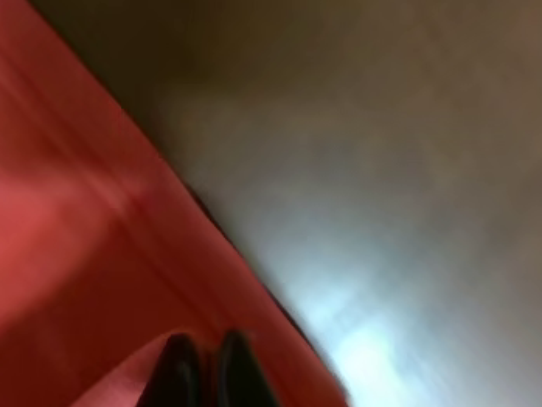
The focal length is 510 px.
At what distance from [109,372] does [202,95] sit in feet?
0.256

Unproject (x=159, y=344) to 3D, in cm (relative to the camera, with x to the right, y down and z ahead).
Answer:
(-3.0, 3.7, 13.3)

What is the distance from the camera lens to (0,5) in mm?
103

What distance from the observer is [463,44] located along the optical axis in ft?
0.400

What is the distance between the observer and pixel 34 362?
131 millimetres

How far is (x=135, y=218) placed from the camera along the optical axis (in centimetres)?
12.2

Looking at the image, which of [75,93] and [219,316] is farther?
[219,316]

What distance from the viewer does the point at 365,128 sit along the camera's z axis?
0.125 metres

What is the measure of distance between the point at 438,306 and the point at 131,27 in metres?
0.107

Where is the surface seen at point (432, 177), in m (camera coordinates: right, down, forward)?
(0.040, -0.006, 0.131)

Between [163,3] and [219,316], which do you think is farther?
[219,316]

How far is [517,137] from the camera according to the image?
131 mm

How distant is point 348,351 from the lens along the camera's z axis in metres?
0.145

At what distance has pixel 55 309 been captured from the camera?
4.99 inches

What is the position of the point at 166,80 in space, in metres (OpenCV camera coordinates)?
(-0.025, -0.029, 0.116)

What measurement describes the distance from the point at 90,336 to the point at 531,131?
0.123m

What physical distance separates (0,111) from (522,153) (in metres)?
0.126

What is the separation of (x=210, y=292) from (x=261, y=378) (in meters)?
0.058

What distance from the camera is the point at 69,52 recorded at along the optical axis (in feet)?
0.359
